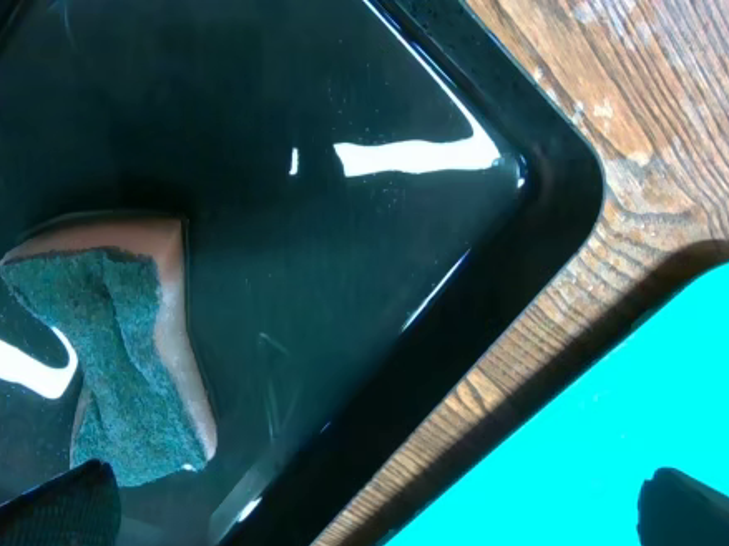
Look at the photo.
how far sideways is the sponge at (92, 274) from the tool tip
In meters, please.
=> left 0.086
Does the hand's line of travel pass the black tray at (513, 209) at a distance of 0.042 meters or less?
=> No
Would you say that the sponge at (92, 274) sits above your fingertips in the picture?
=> Yes
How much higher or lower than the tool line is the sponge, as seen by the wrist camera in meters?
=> up 0.008
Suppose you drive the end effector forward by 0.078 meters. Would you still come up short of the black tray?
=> Yes
